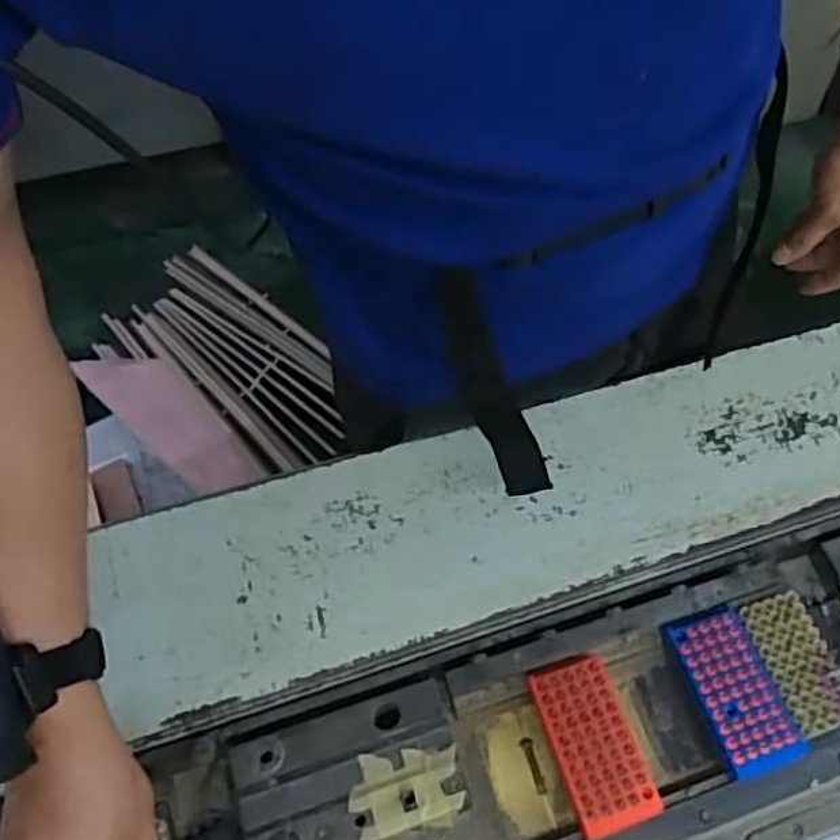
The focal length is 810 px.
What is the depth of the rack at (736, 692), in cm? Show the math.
Edge pixels: (698, 614), (775, 767)
Physical span ~ 12.3 cm
Span in the image = sqrt((775 - 698)**2 + (767 - 614)**2) = 171 px
Distance from the camera = focal length * physical span / span in the image = 810 * 12.3 / 171 = 58.3 cm
